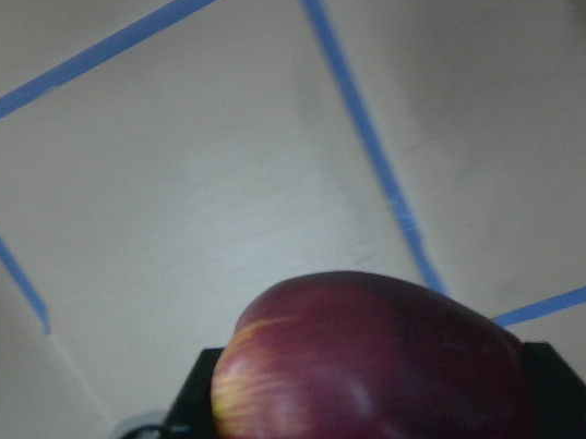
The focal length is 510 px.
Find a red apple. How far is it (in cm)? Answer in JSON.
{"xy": [338, 354], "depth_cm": 11.9}
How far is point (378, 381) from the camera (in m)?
0.117
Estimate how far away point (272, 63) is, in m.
0.270
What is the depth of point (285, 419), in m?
0.115
